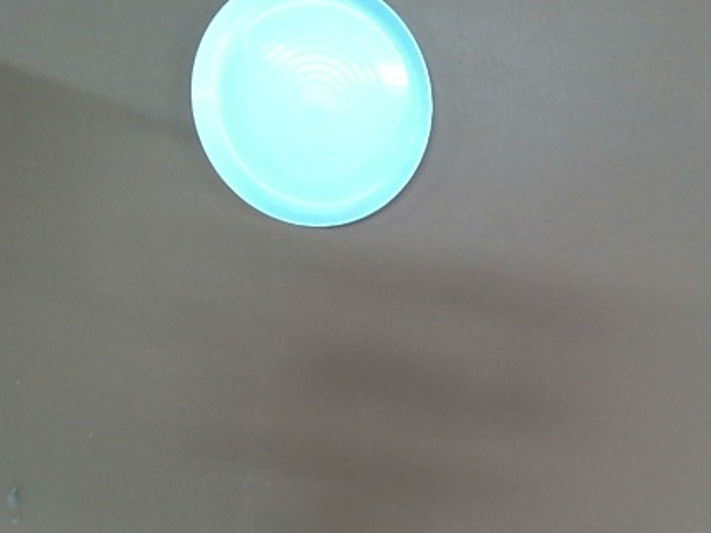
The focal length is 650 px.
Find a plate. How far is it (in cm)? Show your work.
Pixel: (310, 89)
Edges: (192, 99), (432, 99)
Apparent size = 432 − 192 = 240 px
True size ≈ 18.8 cm
Depth = focal length × true size / apparent size = 650 × 18.8 / 240 = 50.9 cm
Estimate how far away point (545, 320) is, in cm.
57.7
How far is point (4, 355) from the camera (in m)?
0.574
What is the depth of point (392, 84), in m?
0.509
